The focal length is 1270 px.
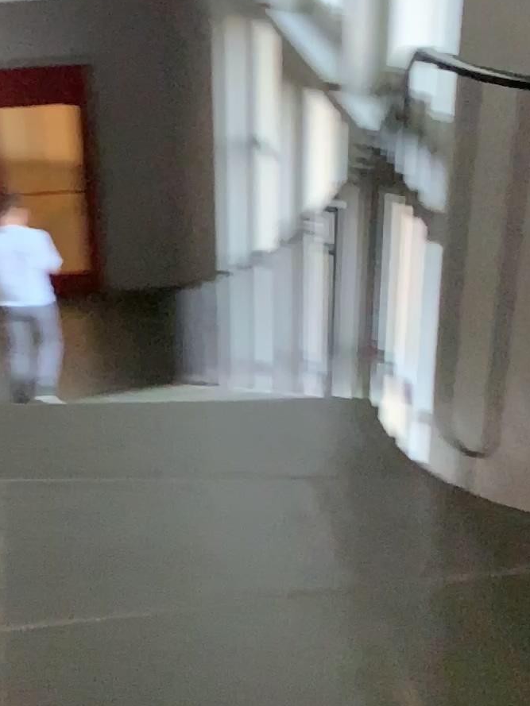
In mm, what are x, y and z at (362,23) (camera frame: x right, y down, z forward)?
(384, -1298, 5077)

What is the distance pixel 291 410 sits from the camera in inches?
123

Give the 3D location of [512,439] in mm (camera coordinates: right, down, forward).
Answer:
(604, 214, 3131)

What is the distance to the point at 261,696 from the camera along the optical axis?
2.23m

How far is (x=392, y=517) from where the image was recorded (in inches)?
108

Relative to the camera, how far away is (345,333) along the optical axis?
4.75 meters

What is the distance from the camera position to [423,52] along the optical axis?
4.56m

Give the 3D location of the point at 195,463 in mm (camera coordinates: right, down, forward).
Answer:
(-159, 256, 2918)

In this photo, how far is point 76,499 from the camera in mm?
2791

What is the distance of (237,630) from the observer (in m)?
2.39

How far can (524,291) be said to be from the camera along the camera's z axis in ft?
11.0

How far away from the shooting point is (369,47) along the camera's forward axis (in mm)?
5026
